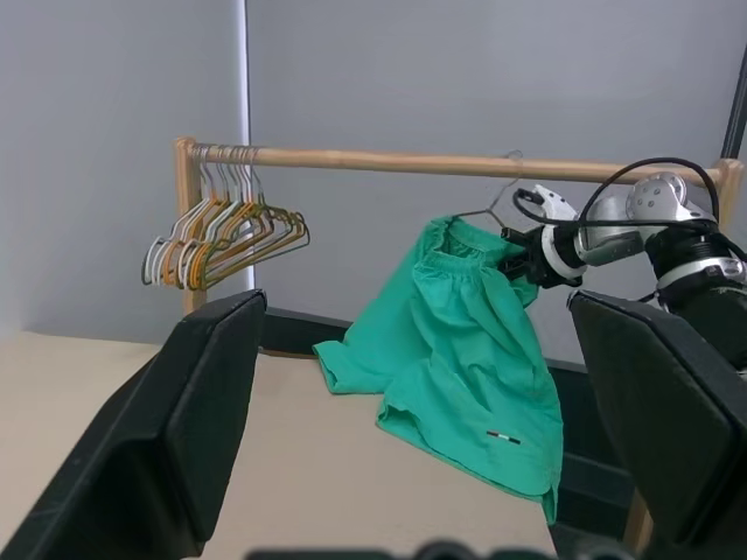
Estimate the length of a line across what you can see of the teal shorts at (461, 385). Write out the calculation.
True size: about 24.1 cm
Edge pixels: (425, 450), (524, 276)
Size in the image = sqrt((524 - 425)^2 + (450 - 276)^2) = 200 px
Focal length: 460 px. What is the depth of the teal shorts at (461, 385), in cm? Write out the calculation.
Depth = focal length * true size / size in the image = 460 * 24.1 / 200 = 55.4 cm
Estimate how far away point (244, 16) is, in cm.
128.0
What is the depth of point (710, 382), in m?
0.065
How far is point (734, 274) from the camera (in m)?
0.343
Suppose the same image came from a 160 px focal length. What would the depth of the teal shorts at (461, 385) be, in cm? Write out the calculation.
Depth = focal length * true size / size in the image = 160 * 24.1 / 200 = 19.3 cm
